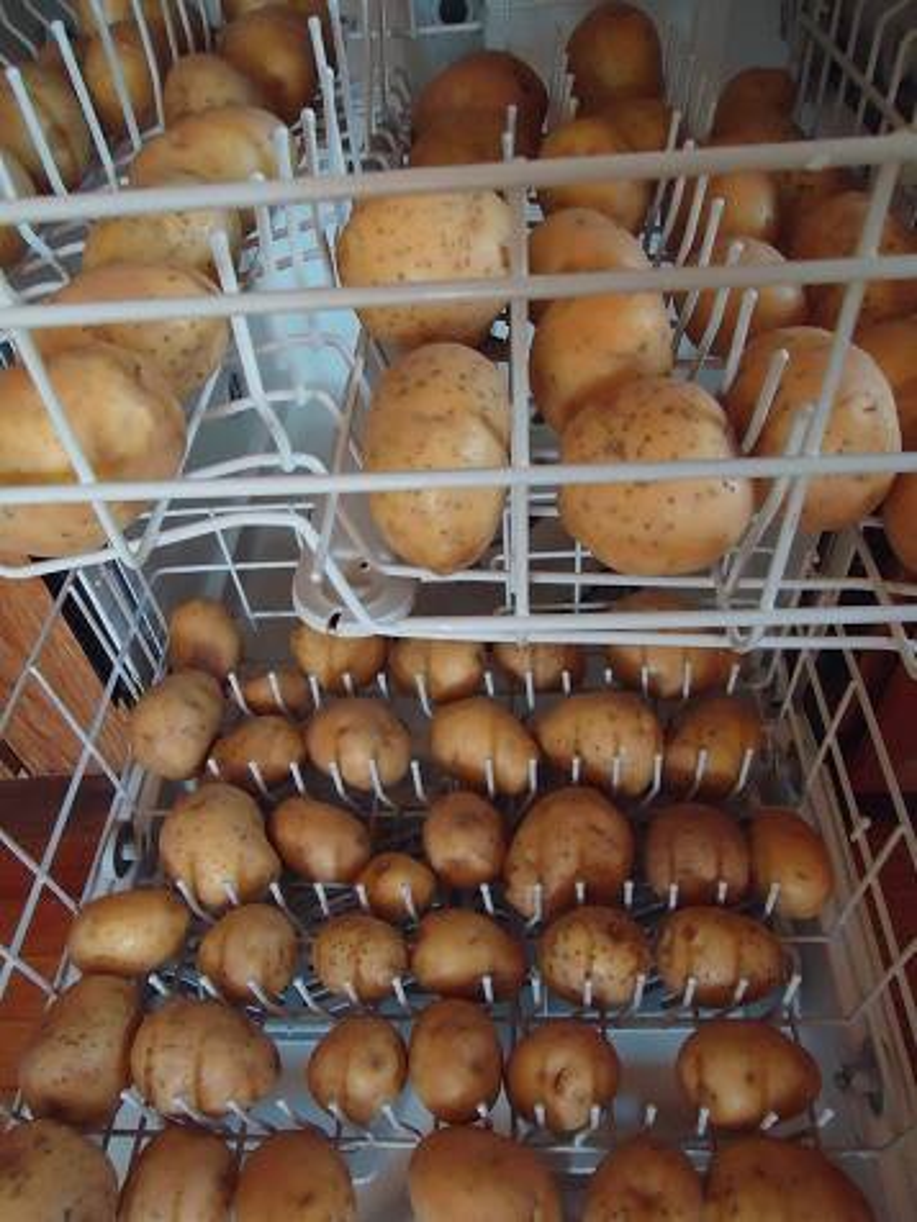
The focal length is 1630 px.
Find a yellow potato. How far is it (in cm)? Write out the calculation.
Position in the image: (568, 853)
Edges: (509, 902), (620, 812)
Apparent size = √((620 − 509)² + (902 − 812)²) = 143 px
Physical size ≈ 7.6 cm
Distance from the camera = focal length × physical size ÷ apparent size = 1630 × 7.6 ÷ 143 = 86.6 cm
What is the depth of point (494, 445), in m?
0.69
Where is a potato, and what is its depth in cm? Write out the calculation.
Position in the image: (437, 437)
Edges: (435, 571), (443, 345)
Apparent size = √((443 − 435)² + (571 − 345)²) = 226 px
Physical size ≈ 9.7 cm
Distance from the camera = focal length × physical size ÷ apparent size = 1630 × 9.7 ÷ 226 = 70.0 cm
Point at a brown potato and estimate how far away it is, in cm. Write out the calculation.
Position in the image: (80, 1051)
Edges: (52, 1118), (116, 976)
Apparent size = √((116 − 52)² + (1118 − 976)²) = 156 px
Physical size ≈ 7.8 cm
Distance from the camera = focal length × physical size ÷ apparent size = 1630 × 7.8 ÷ 156 = 81.5 cm
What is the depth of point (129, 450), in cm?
66.9
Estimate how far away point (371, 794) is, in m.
0.96
